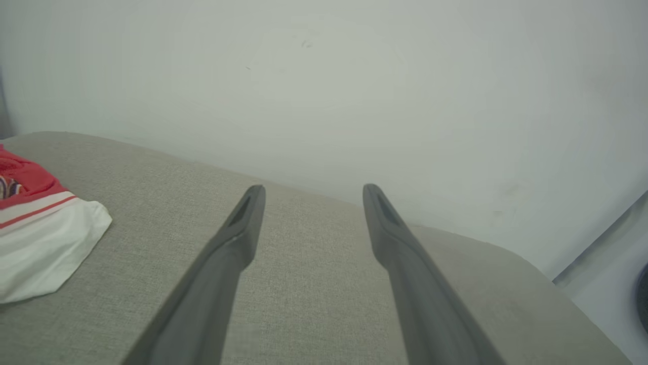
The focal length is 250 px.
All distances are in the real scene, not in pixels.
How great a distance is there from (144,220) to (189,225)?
48mm

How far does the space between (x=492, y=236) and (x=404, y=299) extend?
0.976m

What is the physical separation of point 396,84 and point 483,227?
581mm

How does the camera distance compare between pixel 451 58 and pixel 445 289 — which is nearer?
pixel 445 289

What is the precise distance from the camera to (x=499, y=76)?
1.953 feet

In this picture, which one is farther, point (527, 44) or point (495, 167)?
point (495, 167)

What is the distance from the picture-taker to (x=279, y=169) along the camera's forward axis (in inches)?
26.04

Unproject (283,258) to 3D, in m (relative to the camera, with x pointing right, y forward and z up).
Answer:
(-0.047, 0.304, -0.102)

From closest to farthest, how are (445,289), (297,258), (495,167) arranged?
(445,289) < (297,258) < (495,167)

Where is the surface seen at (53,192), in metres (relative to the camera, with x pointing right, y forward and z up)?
(-0.276, 0.242, -0.017)

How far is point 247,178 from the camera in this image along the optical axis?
45.9cm

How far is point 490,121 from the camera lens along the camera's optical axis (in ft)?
2.127

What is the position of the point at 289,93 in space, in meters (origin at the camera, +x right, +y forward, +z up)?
(-0.075, 0.577, 0.194)

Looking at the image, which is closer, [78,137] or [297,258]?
[297,258]

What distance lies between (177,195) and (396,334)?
1.061ft

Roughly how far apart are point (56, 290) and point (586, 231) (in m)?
1.403

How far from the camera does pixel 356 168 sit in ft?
2.223

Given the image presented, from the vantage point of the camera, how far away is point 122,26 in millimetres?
492

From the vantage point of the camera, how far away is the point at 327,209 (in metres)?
0.450

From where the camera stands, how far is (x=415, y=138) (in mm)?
652

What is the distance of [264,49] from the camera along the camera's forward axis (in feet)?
1.746

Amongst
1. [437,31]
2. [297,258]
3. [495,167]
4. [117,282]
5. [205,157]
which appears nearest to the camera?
[117,282]

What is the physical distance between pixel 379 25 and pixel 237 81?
337 mm
